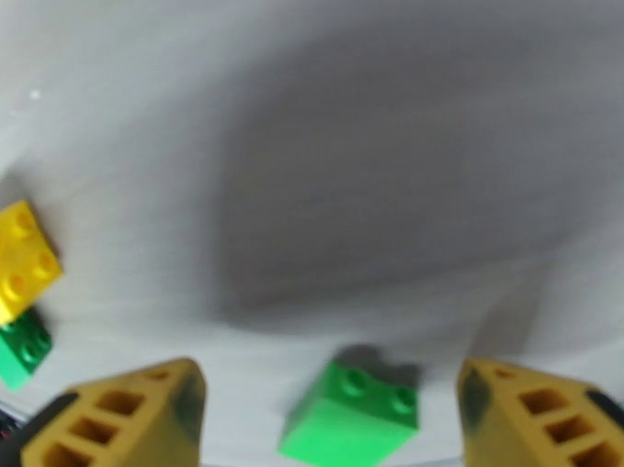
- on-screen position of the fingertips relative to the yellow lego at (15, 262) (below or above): below
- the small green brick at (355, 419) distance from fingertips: 0.013 m
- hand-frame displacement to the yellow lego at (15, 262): 0.106 m left, 0.024 m up, 0.010 m forward
